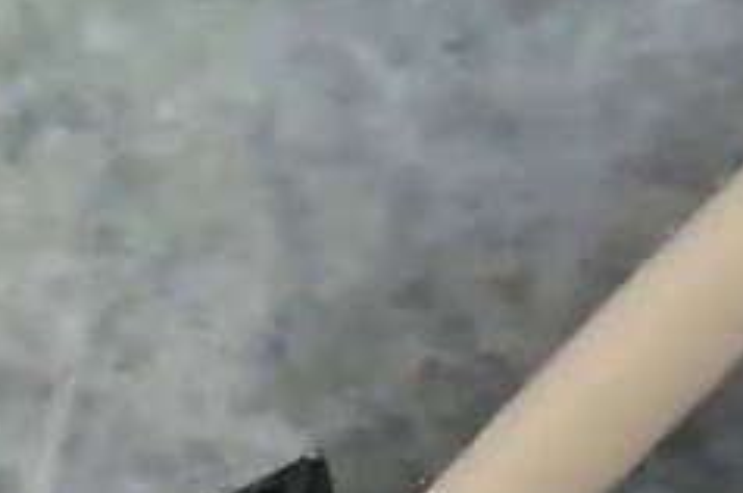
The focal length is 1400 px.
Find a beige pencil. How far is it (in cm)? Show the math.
Location: (741, 269)
Edge pixels: (594, 314), (692, 406)
Size in the image = √((692 - 594)² + (406 - 314)²) = 134 px
Physical size ≈ 1.4 cm
Depth = focal length × physical size / size in the image = 1400 × 1.4 / 134 = 14.6 cm
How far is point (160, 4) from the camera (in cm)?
17.1
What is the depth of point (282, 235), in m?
0.17
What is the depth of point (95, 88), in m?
0.17
